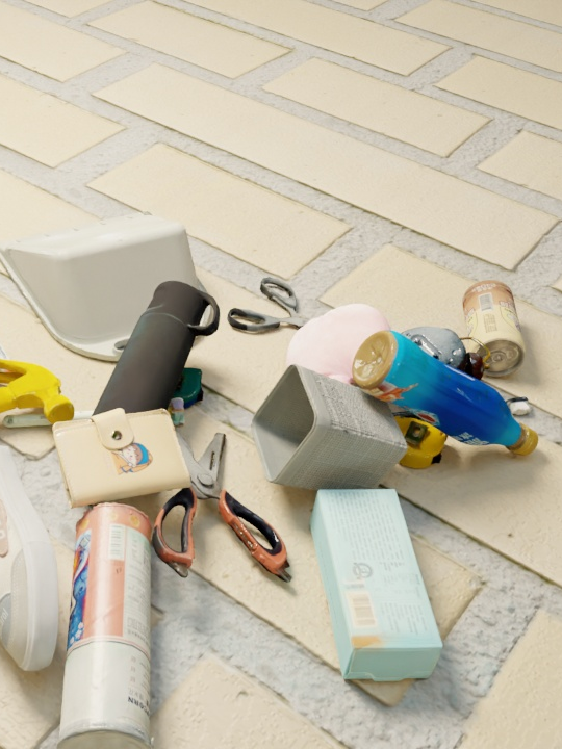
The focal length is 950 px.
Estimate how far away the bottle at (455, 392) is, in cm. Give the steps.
Endpoints: (359, 349), (531, 451)
Actual size ≈ 19.8 cm
Size in pixels = sqrt((531 - 359)^2 + (451 - 349)^2) = 200 px
Distance = focal length * actual size / size in pixels = 950 * 19.8 / 200 = 94.0 cm
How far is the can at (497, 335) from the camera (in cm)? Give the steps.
Endpoints: (479, 281), (503, 377)
Actual size ≈ 11.4 cm
Size in pixels = sqrt((503 - 479)^2 + (377 - 281)^2) = 99 px
Distance = focal length * actual size / size in pixels = 950 * 11.4 / 99 = 109.4 cm
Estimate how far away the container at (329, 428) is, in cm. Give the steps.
Endpoints: (253, 437), (403, 437)
Actual size ≈ 14.5 cm
Size in pixels = 403 - 253 = 150 px
Distance = focal length * actual size / size in pixels = 950 * 14.5 / 150 = 91.8 cm
